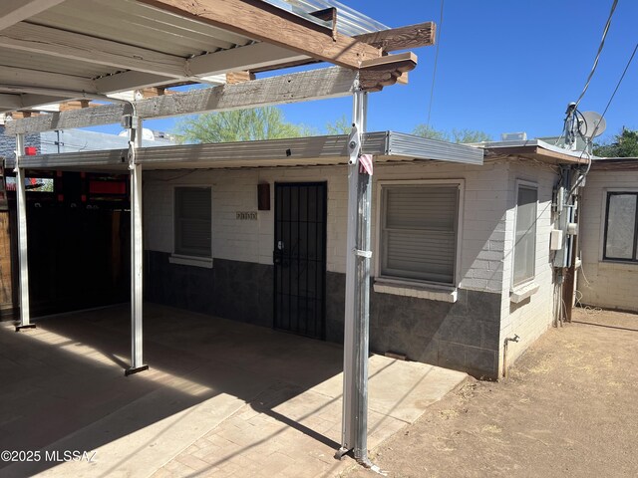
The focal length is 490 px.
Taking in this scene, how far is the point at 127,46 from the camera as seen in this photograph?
4176 millimetres

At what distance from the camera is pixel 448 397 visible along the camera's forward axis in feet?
16.8

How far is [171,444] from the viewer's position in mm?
4043

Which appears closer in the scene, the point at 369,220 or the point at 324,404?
the point at 369,220

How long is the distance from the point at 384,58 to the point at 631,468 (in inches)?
147

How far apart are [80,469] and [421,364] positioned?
3861 mm

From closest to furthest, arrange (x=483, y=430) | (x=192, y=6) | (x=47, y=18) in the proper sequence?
(x=192, y=6) → (x=47, y=18) → (x=483, y=430)

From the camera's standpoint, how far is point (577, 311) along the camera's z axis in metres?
9.07

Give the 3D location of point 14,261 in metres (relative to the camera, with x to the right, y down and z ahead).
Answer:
(-4.88, 0.36, 7.81)

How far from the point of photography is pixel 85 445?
404 centimetres

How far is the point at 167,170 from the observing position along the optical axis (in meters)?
8.66

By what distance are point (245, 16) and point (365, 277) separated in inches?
79.7

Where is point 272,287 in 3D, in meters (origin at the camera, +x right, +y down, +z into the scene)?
(-0.71, 0.74, 7.47)

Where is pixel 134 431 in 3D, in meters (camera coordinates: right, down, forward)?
(-1.62, 1.69, 4.27)

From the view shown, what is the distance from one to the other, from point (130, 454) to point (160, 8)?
3.31m

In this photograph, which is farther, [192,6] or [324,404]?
[324,404]

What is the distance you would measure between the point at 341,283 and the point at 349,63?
3.54 meters

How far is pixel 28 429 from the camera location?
170 inches

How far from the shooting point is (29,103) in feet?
21.4

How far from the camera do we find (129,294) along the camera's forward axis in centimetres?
916

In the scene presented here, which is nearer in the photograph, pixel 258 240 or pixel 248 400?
pixel 248 400

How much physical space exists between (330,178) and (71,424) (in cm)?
414

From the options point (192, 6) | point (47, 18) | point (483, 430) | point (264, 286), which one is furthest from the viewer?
point (264, 286)
